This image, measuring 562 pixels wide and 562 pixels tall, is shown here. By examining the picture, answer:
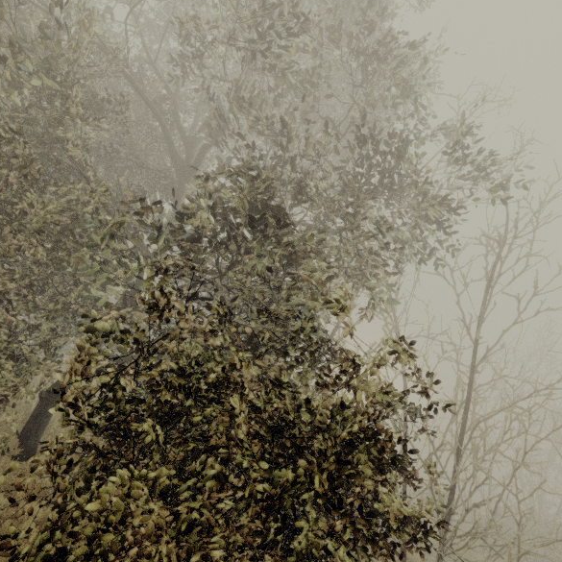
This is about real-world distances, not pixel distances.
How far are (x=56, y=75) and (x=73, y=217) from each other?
2507mm

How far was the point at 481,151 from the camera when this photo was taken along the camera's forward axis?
20.0ft

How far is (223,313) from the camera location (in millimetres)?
2626

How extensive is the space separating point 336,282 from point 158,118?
721 cm

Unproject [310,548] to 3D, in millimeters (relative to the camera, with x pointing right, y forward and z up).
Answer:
(175, 1819, -1596)

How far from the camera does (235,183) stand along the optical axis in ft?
15.7

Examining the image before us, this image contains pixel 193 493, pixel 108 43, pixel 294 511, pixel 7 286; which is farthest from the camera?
pixel 108 43

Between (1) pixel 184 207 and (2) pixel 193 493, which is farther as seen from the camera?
(1) pixel 184 207

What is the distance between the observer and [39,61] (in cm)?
485

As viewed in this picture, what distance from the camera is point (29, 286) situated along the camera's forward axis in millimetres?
5901

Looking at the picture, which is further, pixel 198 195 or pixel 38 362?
pixel 38 362

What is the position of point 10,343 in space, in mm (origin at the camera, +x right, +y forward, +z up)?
(-5709, 6274, -1315)

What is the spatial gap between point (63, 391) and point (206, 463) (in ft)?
3.79

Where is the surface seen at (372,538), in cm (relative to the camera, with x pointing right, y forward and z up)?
(78, 262, -220)

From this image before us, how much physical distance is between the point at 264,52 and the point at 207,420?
652 cm

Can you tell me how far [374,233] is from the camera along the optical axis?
547 centimetres

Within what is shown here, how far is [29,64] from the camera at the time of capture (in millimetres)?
4721

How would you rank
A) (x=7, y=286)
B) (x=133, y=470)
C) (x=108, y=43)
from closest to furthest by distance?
(x=133, y=470), (x=7, y=286), (x=108, y=43)

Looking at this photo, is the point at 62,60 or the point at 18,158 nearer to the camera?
the point at 18,158

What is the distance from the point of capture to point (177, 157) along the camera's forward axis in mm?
9188

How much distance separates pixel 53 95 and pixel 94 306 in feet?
13.8

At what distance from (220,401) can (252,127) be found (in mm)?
5674

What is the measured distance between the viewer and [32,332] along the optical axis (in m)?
6.48
